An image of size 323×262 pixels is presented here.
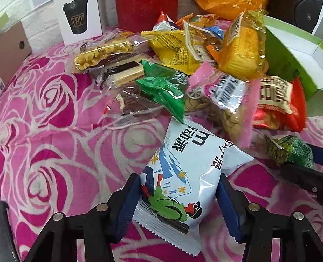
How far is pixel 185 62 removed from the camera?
0.567ft

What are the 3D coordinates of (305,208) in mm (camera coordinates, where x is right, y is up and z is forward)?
(153, -84, 103)

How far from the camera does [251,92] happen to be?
13.9 centimetres

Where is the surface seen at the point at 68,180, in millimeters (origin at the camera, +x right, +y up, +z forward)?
(-93, -48, 133)

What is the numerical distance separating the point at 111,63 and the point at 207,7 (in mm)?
245

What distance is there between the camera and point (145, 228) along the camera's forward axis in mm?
110

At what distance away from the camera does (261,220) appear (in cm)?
5.7

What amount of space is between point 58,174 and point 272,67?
0.317 m

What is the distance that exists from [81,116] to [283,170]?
0.215 metres

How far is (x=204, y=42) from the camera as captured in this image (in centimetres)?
18.6

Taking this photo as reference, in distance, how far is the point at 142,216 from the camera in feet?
0.348

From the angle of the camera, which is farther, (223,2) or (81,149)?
(223,2)

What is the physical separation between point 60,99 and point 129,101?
0.387 feet

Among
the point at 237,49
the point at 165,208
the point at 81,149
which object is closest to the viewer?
the point at 165,208

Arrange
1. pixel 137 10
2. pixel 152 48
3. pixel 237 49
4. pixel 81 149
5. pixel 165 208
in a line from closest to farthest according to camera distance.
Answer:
pixel 165 208
pixel 237 49
pixel 81 149
pixel 152 48
pixel 137 10

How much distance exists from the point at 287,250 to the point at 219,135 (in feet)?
0.407

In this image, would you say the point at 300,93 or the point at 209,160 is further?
the point at 300,93

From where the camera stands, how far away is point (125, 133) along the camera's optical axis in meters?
0.157

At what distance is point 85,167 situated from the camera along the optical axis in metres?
0.140

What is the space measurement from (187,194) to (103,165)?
85 mm

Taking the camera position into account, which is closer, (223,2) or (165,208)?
(165,208)

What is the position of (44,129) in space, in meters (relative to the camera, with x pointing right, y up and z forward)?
(-0.148, 0.003, 0.162)

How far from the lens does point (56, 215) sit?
64mm
